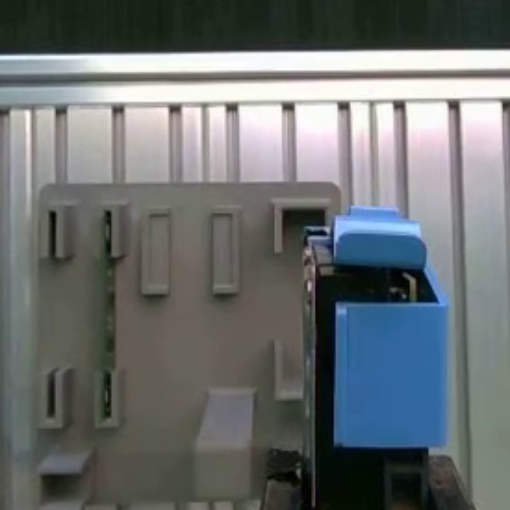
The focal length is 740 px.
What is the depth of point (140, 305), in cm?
49.7
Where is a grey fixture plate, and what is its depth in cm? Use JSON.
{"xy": [180, 347], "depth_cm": 49.8}
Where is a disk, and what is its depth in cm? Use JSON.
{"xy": [381, 340], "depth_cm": 12.2}
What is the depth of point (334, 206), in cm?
50.8
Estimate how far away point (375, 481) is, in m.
0.128
